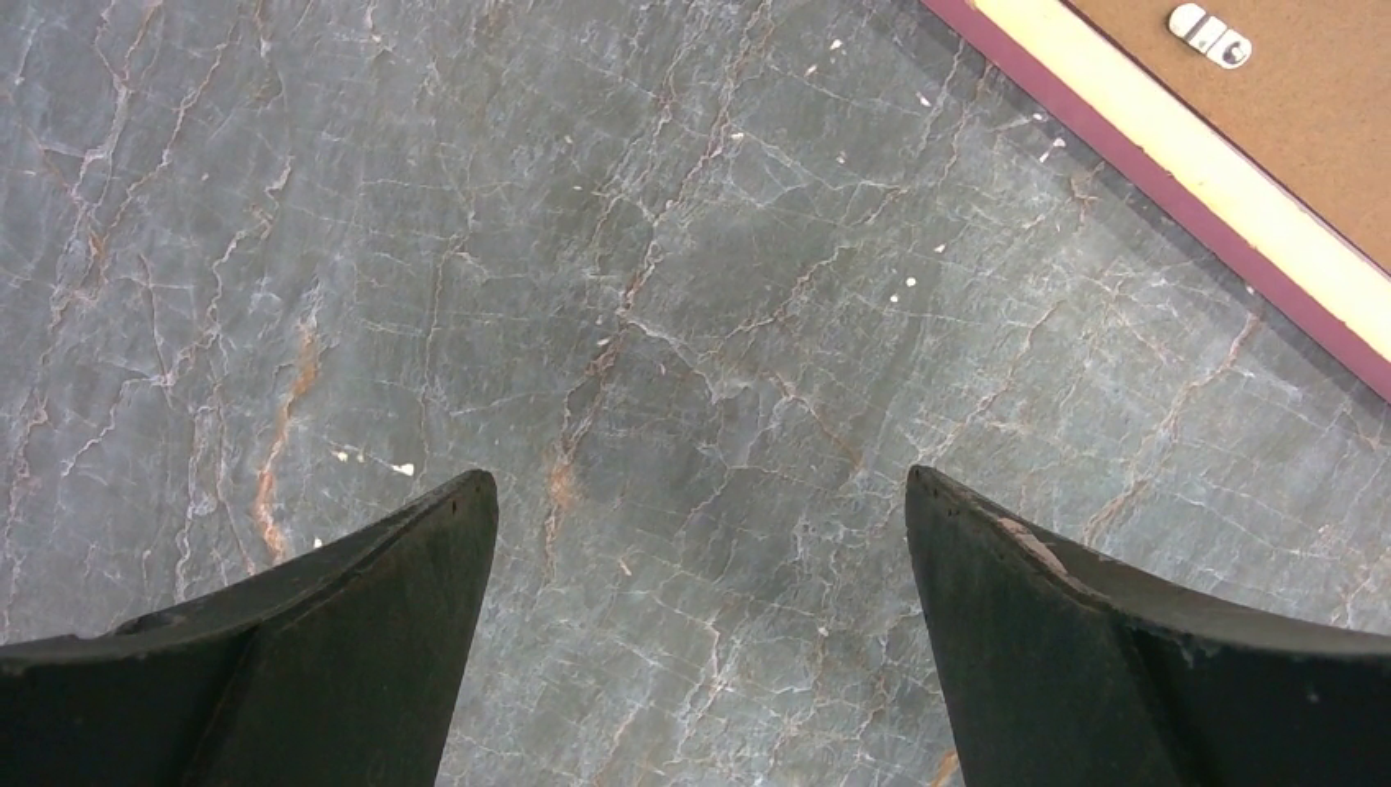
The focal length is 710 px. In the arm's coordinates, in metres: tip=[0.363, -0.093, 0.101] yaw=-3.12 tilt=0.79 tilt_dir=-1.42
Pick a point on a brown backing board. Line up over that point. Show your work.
Brown backing board: at (1296, 107)
Where the gripper would land: (734, 424)
Offset right in the picture ~ 0.165 m
Offset up in the picture ~ 0.095 m
Picture right, in the arm's axes = (cos(yaw), sin(yaw)) = (cos(-3.12), sin(-3.12)) = (-1.000, -0.022)
Picture up, in the arm's axes = (-sin(yaw), cos(yaw)) = (0.022, -1.000)
Move = offset right * picture right + offset up * picture up = 0.165 * (-1.000, -0.022) + 0.095 * (0.022, -1.000) = (-0.163, -0.099) m
Target = tip + move = (0.363, -0.093) + (-0.163, -0.099) = (0.200, -0.192) m
Distance to move = sqrt((-0.163)**2 + (-0.099)**2) = 0.191 m
Lined up before the move (within 0.02 m)? 0.191 >= 0.02, so no
